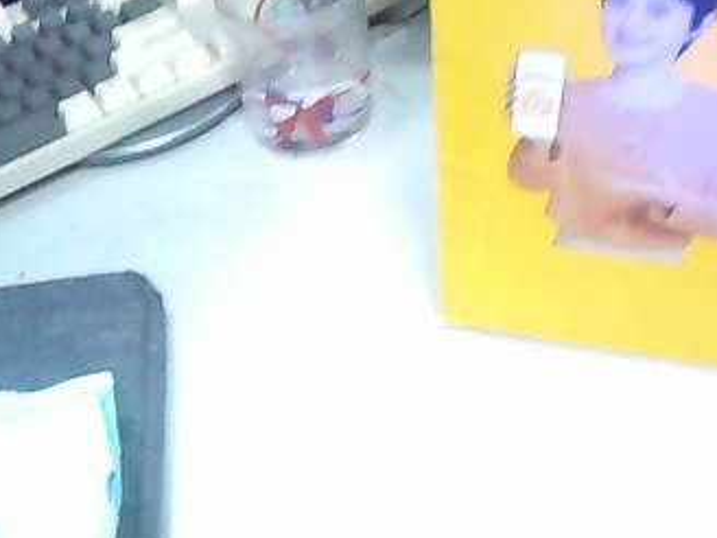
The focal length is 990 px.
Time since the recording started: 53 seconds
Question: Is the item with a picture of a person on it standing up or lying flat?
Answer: It is standing upright.

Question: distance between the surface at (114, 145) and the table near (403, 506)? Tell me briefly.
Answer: roughly 291 millimetres

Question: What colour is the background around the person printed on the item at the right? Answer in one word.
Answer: Yellow

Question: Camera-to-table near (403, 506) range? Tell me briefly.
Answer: It's 407 millimetres away.

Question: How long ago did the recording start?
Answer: 53 seconds ago

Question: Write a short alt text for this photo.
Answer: Desk with keyboard, clear cup and printed item

